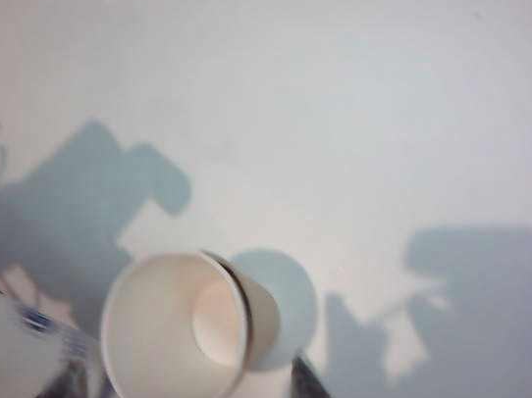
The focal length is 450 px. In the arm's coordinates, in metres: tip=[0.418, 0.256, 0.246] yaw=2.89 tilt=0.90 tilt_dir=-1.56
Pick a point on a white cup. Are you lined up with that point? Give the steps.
White cup: pixel (186, 321)
Spot straight below the gripper: (322, 340)
Gap right in the picture ≈ -0.084 m
Gap up in the picture ≈ 0.010 m
Picture right, in the arm's axes = (cos(yaw), sin(yaw)) = (cos(2.89), sin(2.89)) = (-0.969, 0.249)
Picture up, in the arm's axes = (-sin(yaw), cos(yaw)) = (-0.249, -0.969)
Move = gap right · picture right + gap up · picture up = -0.084 · (-0.969, 0.249) + 0.010 · (-0.249, -0.969) = (0.079, -0.031) m
Target = tip + move = (0.418, 0.256) + (0.079, -0.031) = (0.497, 0.225) m
Distance to move = √(0.079² + (-0.031)²) = 0.085 m
Lined up (within 0.02 m)? 0.085 ≥ 0.02, so no
